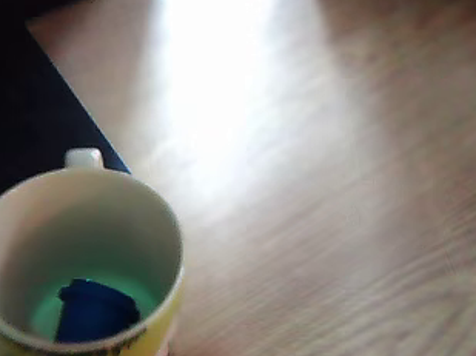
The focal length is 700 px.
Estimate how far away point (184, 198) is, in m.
0.369
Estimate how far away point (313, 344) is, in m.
0.320
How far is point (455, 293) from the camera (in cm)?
33.1
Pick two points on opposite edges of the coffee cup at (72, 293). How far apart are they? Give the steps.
Actual size ≈ 8.3 cm
Endpoints: (8, 349), (171, 208)
Apparent size = √((171 - 8)² + (349 - 208)²) = 216 px
